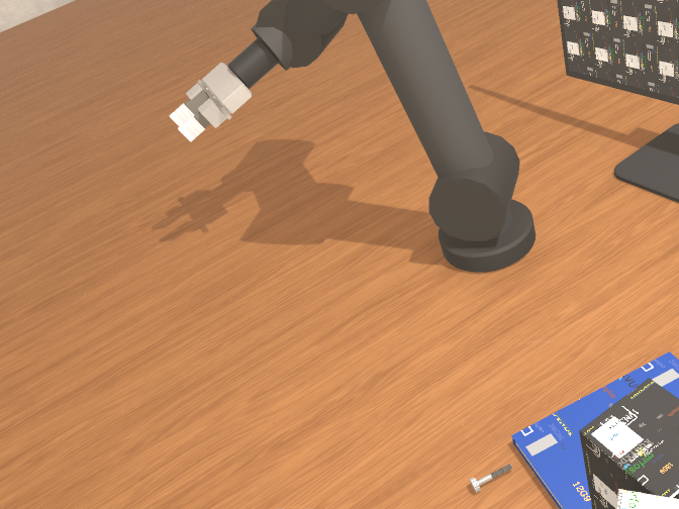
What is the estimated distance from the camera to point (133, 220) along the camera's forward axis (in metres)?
1.38

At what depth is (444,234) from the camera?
0.97 metres

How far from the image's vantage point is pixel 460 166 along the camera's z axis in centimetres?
86.5

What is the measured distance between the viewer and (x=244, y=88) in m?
1.01

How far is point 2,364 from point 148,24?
176.3 centimetres

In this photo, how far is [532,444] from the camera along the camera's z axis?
0.69 m

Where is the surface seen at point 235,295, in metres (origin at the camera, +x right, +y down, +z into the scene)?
(-0.161, 0.064, 1.078)

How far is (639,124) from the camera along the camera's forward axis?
109.2 centimetres

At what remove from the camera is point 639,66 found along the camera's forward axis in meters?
0.95

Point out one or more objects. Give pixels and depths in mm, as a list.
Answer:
- bolt (488, 478): 682 mm

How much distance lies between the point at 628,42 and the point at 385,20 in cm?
40.0

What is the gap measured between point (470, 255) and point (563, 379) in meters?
0.23

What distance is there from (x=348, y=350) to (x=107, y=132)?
118.1 cm

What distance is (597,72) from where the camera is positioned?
40.49 inches

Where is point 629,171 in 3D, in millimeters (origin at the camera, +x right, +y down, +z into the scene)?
(430, -123, 990)
